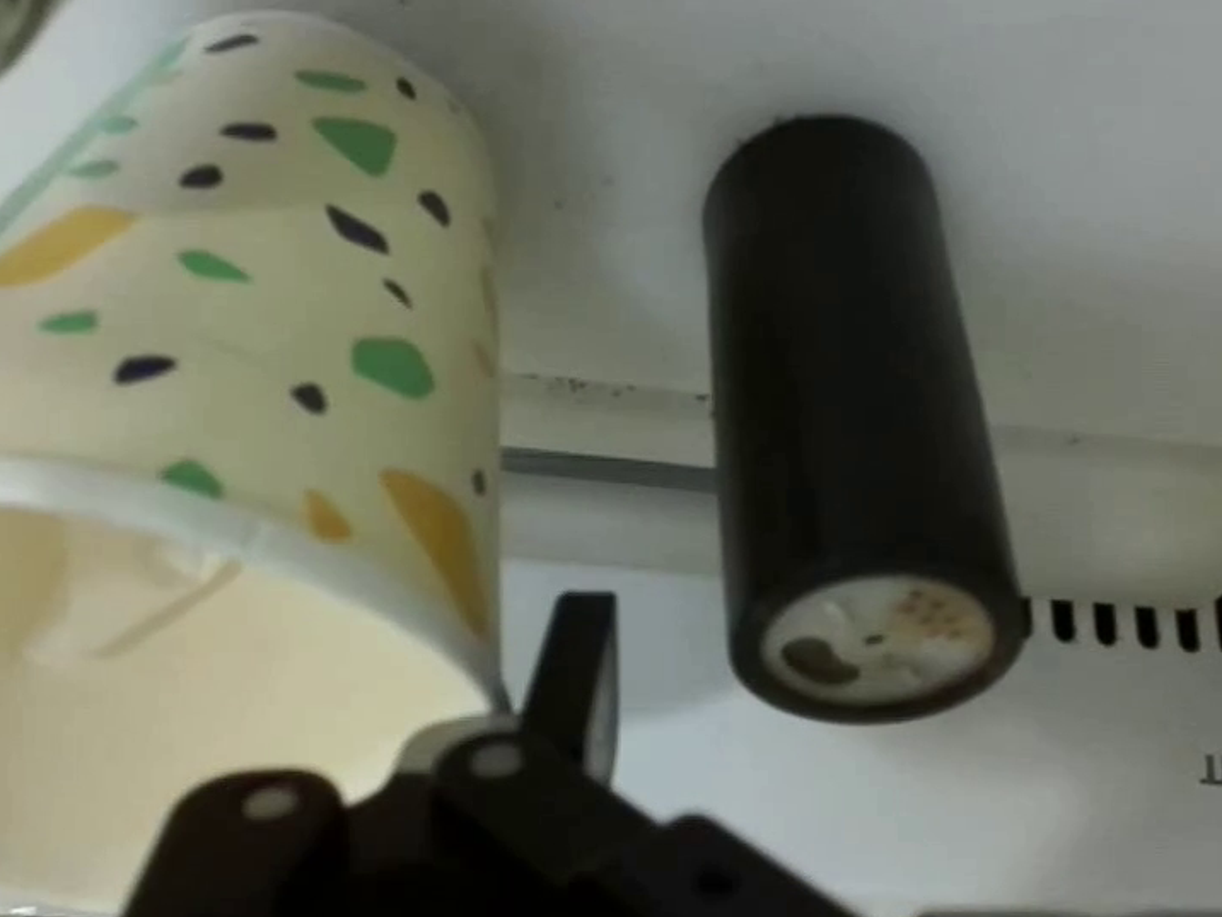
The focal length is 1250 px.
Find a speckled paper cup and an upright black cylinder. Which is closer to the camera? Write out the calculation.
Speckled paper cup: pixel (279, 263), depth: about 14.5 cm
Upright black cylinder: pixel (859, 383), depth: about 16.7 cm
Compare the depths: 14.5 < 16.7
Closer to the camera: speckled paper cup
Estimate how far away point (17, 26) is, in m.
0.109
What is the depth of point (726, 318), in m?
0.191
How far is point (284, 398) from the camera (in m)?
0.130
